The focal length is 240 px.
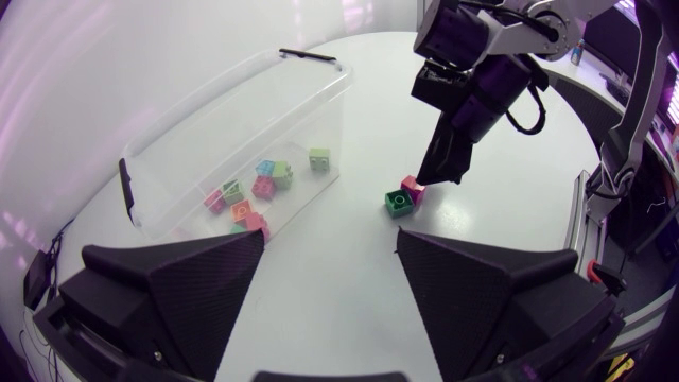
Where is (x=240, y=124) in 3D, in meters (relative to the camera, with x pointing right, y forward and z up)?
(-0.144, 0.365, 0.078)

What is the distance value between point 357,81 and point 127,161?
52.6 centimetres

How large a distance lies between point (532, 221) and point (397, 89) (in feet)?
1.343

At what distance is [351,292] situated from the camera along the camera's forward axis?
0.268m

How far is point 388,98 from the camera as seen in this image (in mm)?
514

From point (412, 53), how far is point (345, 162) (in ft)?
1.664

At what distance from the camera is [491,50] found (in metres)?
0.150

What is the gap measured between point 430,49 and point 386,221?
0.752ft

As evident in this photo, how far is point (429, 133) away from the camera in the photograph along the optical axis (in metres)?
0.425

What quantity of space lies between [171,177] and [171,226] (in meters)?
0.176

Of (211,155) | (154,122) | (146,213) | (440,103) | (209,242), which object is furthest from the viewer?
(211,155)

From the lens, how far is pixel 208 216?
219 mm

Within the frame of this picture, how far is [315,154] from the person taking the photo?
30.3 centimetres

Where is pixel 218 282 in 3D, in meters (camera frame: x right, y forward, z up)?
(-0.035, 0.065, -0.035)

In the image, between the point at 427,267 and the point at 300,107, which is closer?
the point at 427,267

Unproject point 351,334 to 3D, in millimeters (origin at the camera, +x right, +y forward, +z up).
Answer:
(26, 233, -187)

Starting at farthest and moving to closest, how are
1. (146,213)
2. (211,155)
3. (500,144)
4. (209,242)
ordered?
(500,144)
(211,155)
(146,213)
(209,242)

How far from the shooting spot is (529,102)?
1.521ft

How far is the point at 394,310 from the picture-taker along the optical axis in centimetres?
24.5

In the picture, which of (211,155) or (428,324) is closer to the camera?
(428,324)

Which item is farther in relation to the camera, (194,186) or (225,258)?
(194,186)

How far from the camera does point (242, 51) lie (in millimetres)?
631

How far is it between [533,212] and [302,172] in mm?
372
